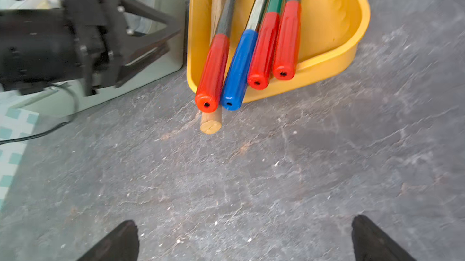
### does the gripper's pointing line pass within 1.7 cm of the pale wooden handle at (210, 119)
Nope

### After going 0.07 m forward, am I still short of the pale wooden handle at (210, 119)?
Yep

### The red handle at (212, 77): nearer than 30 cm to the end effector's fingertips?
Yep

